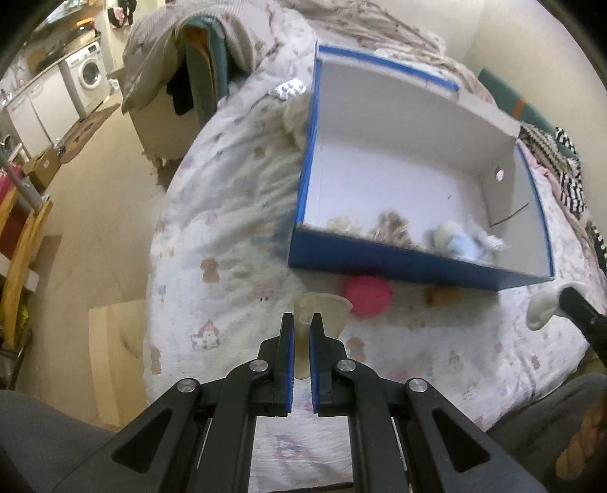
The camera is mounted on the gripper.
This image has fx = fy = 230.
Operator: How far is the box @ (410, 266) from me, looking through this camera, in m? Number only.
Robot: 0.188
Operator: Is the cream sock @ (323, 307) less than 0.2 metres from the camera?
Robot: Yes.
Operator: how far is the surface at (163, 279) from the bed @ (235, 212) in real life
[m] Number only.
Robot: 0.118
